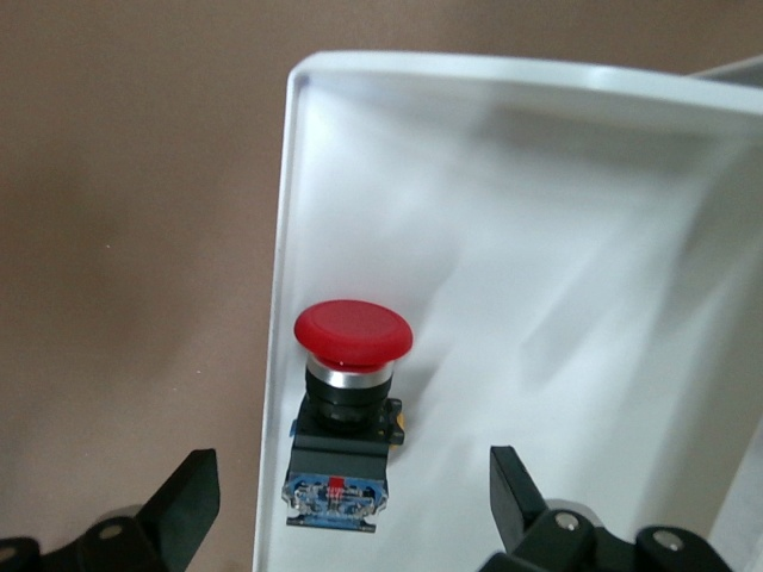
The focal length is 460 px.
Prompt: Hey, is the red-capped button within 10 cm of your fingertips right now?
Response: Yes.

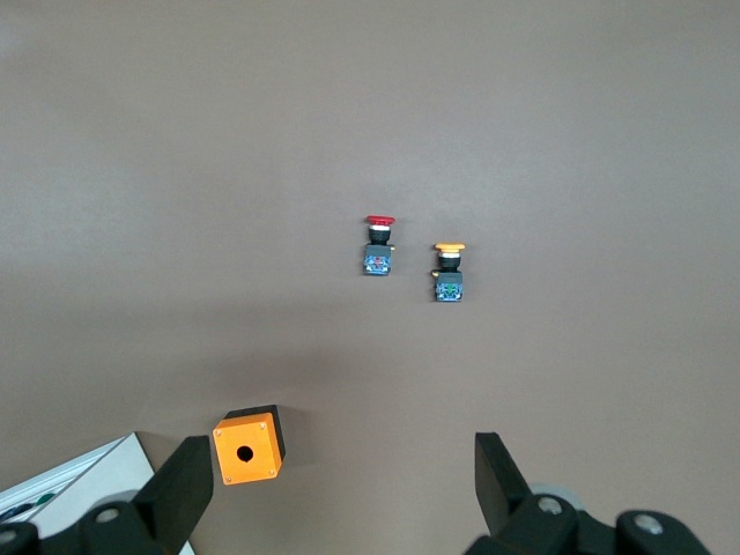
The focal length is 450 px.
Prompt: Hey, is the red cap within 100 cm of your fingertips right now?
Response: Yes.

